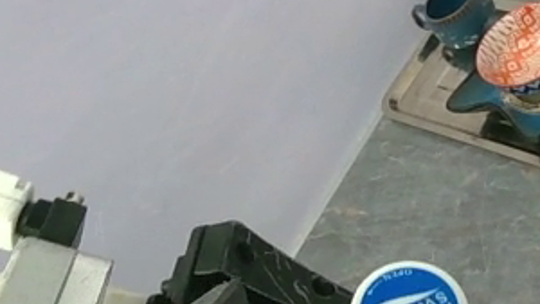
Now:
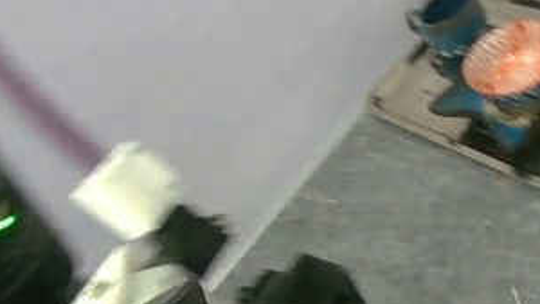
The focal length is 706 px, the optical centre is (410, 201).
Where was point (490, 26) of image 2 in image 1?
[499, 11]
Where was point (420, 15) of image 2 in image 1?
[426, 10]
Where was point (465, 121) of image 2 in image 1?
[485, 114]
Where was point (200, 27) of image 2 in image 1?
[206, 58]
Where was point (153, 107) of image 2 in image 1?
[171, 144]
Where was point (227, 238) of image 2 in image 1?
moved
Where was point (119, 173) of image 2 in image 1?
moved
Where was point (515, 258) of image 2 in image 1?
out of view
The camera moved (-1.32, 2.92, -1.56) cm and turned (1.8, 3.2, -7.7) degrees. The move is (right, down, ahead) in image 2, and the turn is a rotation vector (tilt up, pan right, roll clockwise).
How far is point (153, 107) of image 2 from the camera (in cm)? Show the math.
In image 1: (171, 144)
Lens distortion: small
Without the rotation = (171, 144) rotated by (-1.8, -3.2, 7.7) degrees = (136, 131)
Disparity in y = 131 - 107 = 24 px
Pixels from centre = 131 - 201 = -70 px
Depth = (focal length * move down - pixels from centre * move ahead) / disparity = (706 * 2.92 - (-70) * (-1.56)) / 24 = (2061.52 - 109.2) / 24 = 1952.32 / 24 = 81.3 cm
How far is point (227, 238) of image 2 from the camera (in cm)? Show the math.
In image 1: it moved, so can't triangulate
Depth: about 17.6 cm
